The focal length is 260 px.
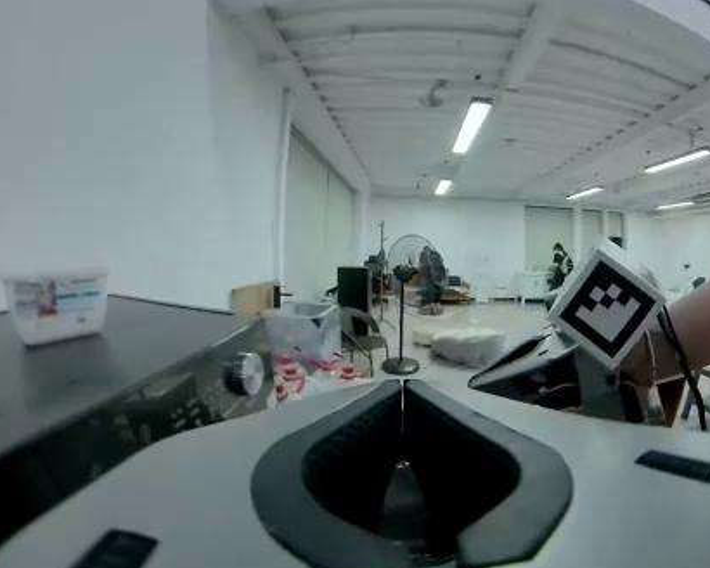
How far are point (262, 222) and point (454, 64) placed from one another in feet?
7.38

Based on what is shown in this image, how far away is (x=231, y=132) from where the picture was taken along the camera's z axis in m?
1.44

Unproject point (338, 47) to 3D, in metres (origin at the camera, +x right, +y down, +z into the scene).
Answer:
(-0.229, -2.111, 1.808)

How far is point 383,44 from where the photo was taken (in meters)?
1.69

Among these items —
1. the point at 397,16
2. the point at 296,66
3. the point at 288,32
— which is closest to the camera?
the point at 397,16

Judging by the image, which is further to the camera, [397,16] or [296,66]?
[296,66]

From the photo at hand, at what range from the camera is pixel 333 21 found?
1474 millimetres

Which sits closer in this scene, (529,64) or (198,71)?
(198,71)

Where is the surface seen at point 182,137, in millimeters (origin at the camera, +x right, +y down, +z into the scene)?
(-899, -701, 1102)

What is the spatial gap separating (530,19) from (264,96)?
6.787ft

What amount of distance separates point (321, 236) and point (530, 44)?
3.14m

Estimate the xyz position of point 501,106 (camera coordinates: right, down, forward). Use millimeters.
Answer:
(1631, -2022, 2250)

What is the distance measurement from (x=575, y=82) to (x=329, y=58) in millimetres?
2449

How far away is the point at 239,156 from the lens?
5.169ft

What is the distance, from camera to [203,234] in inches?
55.08

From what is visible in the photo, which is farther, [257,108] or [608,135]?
[608,135]

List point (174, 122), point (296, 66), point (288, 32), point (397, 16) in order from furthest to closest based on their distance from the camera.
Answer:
point (296, 66) → point (288, 32) → point (397, 16) → point (174, 122)

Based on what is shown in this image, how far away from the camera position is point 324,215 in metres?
3.61

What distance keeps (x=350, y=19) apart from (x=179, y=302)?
2.29 meters

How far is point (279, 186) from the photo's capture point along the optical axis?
6.902ft

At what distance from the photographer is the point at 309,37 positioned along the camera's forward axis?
1.69m

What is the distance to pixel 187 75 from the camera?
98.5 centimetres

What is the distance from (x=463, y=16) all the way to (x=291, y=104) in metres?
1.60
